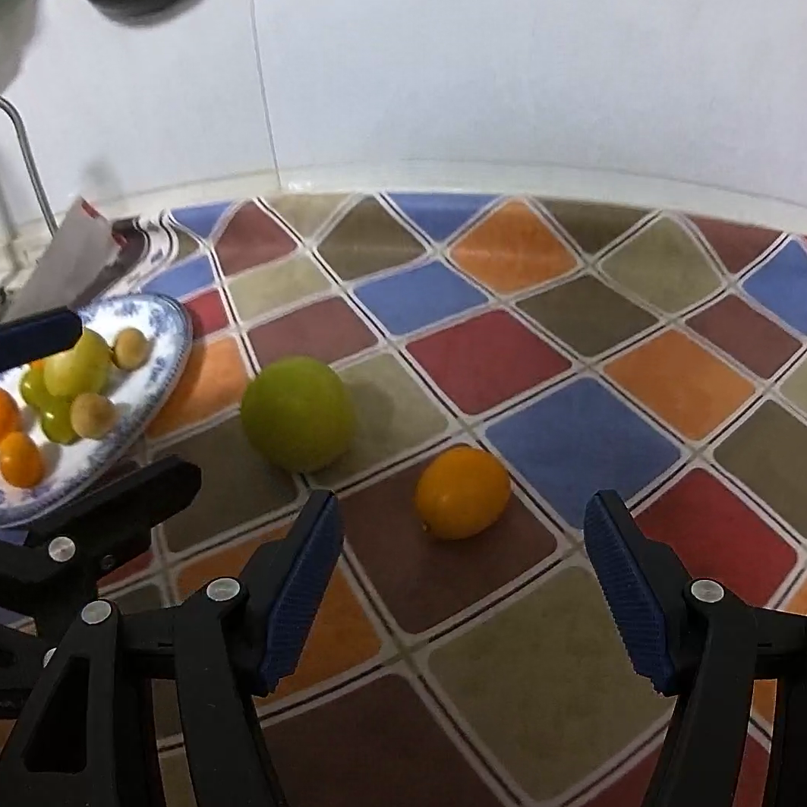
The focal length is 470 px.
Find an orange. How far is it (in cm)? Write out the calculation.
Pixel: (462, 490)
Edge pixels: (426, 529), (496, 459)
Span in the image = √((496 − 426)² + (529 − 459)²) = 99 px
Actual span ≈ 3.7 cm
Distance from the camera = focal length × actual span / span in the image = 470 × 3.7 / 99 = 17.6 cm
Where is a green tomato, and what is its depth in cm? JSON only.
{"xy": [61, 415], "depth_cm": 19.7}
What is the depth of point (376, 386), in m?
0.241
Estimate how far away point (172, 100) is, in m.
0.310
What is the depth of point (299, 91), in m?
0.305
